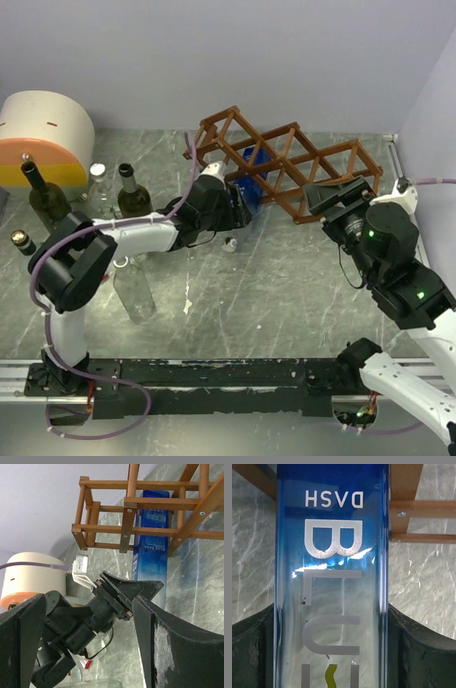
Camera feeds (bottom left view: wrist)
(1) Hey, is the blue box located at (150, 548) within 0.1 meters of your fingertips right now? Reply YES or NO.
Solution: NO.
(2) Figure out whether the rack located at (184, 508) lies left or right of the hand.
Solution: Right.
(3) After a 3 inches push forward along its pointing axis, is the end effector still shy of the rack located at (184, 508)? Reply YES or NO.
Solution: YES.
